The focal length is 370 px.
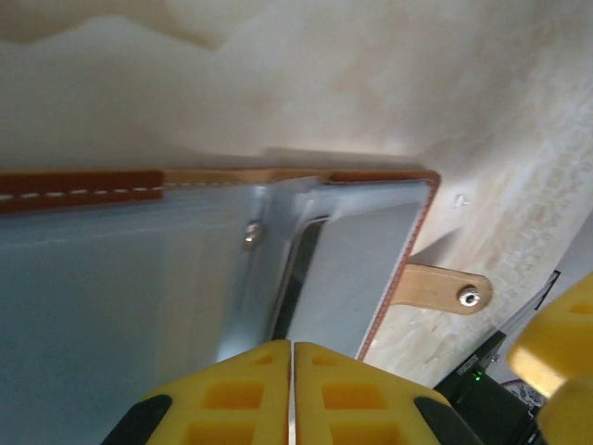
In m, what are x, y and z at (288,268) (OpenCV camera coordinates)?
(0.000, 0.010, 0.088)

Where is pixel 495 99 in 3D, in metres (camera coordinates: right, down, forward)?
(0.078, -0.048, 0.137)

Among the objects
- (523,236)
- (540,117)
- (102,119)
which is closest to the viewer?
(102,119)

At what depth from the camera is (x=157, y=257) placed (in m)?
0.069

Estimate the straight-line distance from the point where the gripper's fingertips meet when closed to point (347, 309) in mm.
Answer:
31

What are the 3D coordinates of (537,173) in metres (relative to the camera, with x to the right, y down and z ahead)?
(0.154, -0.032, 0.224)

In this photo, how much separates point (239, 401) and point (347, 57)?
76 mm

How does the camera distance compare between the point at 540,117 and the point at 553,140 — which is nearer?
the point at 540,117

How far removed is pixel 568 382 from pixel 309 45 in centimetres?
8.1

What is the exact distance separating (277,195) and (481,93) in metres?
0.092

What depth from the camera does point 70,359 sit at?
0.220 feet

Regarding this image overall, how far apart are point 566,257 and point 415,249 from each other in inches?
20.52

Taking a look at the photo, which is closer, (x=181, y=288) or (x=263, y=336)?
(x=181, y=288)

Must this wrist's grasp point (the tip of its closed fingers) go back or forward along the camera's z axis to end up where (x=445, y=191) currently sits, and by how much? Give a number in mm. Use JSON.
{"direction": "forward", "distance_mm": 53}

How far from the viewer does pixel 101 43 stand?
0.165 ft

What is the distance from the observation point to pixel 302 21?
69mm

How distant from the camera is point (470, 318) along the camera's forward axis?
297 mm

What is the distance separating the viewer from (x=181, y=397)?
0.064 metres

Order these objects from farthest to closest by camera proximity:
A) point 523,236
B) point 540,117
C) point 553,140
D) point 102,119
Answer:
point 523,236, point 553,140, point 540,117, point 102,119

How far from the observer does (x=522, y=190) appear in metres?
0.218

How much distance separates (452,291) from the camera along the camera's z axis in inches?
6.47

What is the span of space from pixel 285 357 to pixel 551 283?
615mm

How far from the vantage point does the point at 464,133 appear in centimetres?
13.3

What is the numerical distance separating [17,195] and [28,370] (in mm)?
32

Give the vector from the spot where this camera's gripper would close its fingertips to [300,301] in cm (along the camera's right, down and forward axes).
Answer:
(0.2, -1.4, 0.4)

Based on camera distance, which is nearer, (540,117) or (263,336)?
(263,336)

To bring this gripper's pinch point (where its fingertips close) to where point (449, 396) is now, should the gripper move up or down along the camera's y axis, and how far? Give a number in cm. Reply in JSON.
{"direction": "down", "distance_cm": 14.1}
